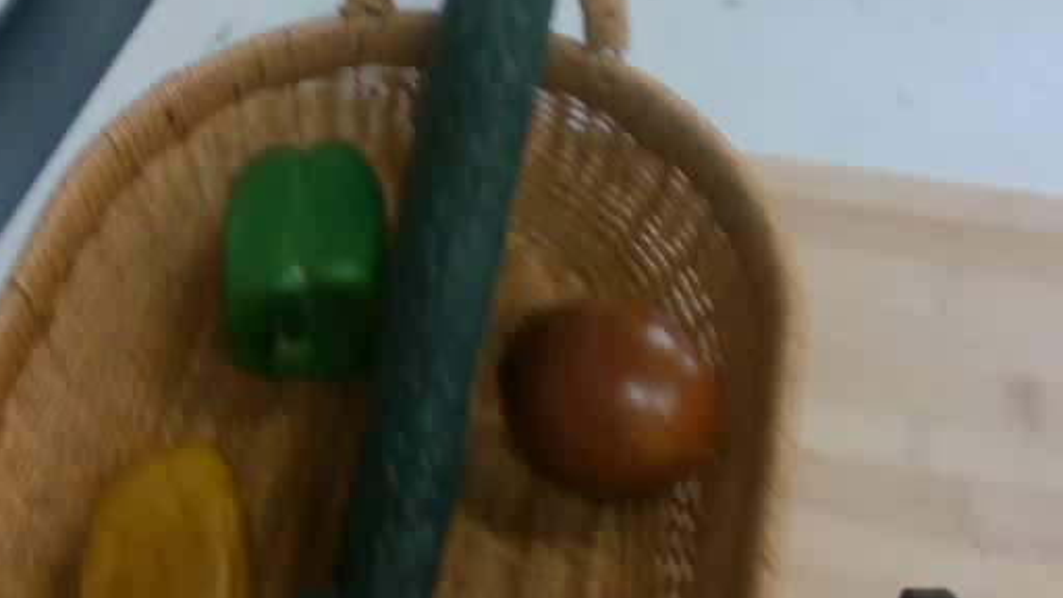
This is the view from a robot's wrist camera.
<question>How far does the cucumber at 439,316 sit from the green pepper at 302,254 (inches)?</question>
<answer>2.3 inches</answer>
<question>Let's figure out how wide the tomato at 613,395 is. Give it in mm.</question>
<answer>71 millimetres</answer>
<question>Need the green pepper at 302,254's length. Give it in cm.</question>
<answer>8.4 centimetres</answer>
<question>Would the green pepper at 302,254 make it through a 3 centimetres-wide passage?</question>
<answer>no</answer>
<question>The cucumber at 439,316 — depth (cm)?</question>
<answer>40.8 centimetres</answer>
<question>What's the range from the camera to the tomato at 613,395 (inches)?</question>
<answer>16.1 inches</answer>
